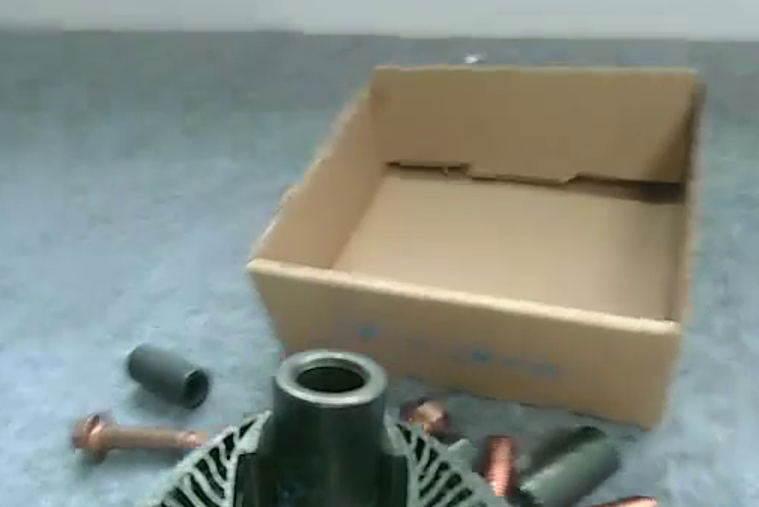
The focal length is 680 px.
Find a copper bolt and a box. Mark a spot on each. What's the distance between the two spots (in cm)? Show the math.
Copper bolt: at (96, 435), depth ≈ 26.6 cm
Box: at (487, 227), depth ≈ 32.4 cm
Gap across the image ≈ 18.5 cm
Depth gap = 32.4 − 26.6 = 5.8 cm
Distance = √(gap across the image² + depth gap²) = √(18.5² + 5.8²) = 19.4 cm
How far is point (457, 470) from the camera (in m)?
0.106
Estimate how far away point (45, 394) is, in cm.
30.3
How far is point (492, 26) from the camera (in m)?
0.456
